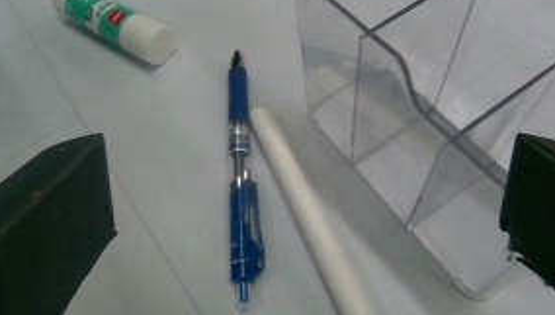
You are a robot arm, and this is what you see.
Query: So which is further, the green-labelled glue stick near (114, 22) or the point at (311, 249)?
Result: Between the green-labelled glue stick near (114, 22) and the point at (311, 249), the one lying at greater depth is the green-labelled glue stick near (114, 22).
Query: So which is further, the point at (255, 36) or the point at (184, 192)?
Result: Between the point at (255, 36) and the point at (184, 192), the one lying at greater depth is the point at (255, 36).
Query: So which is further, the point at (425, 300) or the point at (288, 79)?
Result: Between the point at (425, 300) and the point at (288, 79), the one lying at greater depth is the point at (288, 79).
Query: So which is further, the point at (532, 100) or the point at (92, 243)?
Result: Between the point at (532, 100) and the point at (92, 243), the one lying at greater depth is the point at (532, 100).
Query: Estimate how far the green-labelled glue stick near (114, 22) lies from the point at (288, 79) in the physical scene. Measure in inches. A rough figure will do.
Result: The point at (288, 79) and the green-labelled glue stick near (114, 22) are 5 inches apart.
Query: Measure the point at (255, 36) to the point at (425, 300), straight line. Measure in inches. A rough figure will do.
Result: A straight line from the point at (255, 36) to the point at (425, 300) would be 7 inches long.
